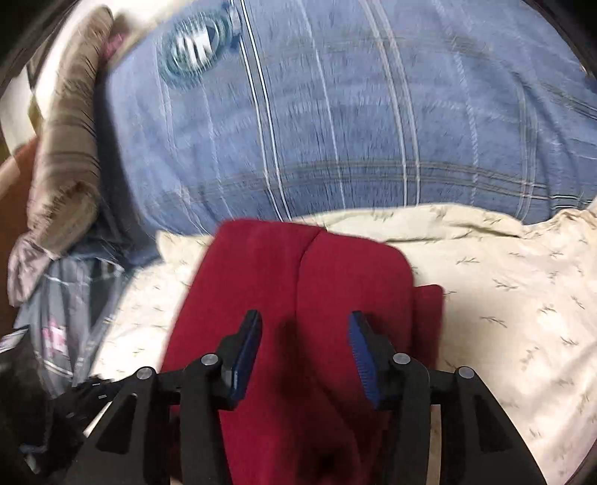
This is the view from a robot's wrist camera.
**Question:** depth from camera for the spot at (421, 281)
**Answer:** Somewhere near 7.7 inches.

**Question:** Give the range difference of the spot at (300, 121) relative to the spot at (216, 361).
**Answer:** by 5.9 inches

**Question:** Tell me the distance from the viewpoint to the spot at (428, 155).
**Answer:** The spot at (428, 155) sits about 7.8 inches away.

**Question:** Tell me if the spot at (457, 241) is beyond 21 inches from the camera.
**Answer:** No

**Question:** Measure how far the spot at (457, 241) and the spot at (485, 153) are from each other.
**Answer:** Estimated: 4.2 inches.

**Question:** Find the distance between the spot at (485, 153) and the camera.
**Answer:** Roughly 6.7 inches.

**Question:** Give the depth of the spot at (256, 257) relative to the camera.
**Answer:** Looks like 7.8 inches.

